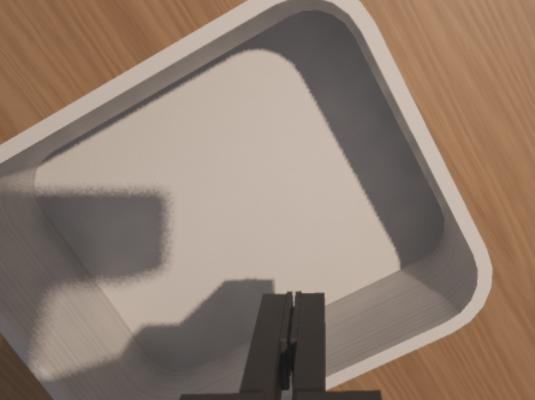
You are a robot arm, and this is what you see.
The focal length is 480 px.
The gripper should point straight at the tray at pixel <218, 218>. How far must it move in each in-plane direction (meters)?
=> left 0.031 metres, then up 0.012 metres
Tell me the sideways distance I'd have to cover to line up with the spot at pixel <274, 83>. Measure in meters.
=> left 0.009 metres
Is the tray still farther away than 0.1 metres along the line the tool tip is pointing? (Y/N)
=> N
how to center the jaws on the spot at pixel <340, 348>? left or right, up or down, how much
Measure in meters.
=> right 0.014 metres, then down 0.020 metres
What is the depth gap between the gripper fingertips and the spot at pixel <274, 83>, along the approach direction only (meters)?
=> 0.045 metres
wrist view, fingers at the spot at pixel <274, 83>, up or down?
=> up
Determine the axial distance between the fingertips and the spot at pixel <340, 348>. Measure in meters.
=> 0.012 metres
